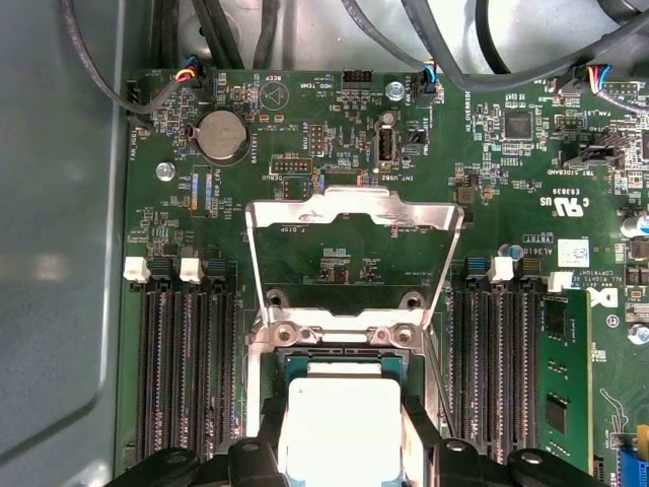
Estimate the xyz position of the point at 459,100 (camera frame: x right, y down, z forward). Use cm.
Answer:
(5.8, -6.1, 16.8)

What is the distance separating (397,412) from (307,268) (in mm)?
64

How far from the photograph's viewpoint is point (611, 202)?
0.165 m

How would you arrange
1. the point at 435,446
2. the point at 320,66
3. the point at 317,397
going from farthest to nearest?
the point at 320,66 > the point at 317,397 > the point at 435,446

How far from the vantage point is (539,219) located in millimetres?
165

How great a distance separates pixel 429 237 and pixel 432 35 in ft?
0.244

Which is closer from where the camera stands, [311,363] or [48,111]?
[48,111]

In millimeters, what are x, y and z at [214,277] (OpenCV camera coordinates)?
(-39, 11, 147)

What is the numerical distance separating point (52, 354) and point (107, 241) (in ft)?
0.156

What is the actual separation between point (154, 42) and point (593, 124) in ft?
0.639

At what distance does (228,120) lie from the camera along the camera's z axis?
0.527ft

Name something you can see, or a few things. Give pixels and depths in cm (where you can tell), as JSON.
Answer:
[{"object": "green memory stick", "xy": [563, 391], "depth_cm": 14.1}, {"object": "cpu", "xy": [341, 421], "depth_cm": 14.7}, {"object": "metal load plate", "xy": [351, 217]}]

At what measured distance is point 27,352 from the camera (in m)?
0.115

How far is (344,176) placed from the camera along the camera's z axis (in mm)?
166

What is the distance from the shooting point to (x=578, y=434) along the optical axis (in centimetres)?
13.3

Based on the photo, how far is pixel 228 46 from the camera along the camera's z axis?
179mm

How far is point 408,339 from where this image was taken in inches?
6.16

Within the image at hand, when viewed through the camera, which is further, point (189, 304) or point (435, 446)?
point (189, 304)
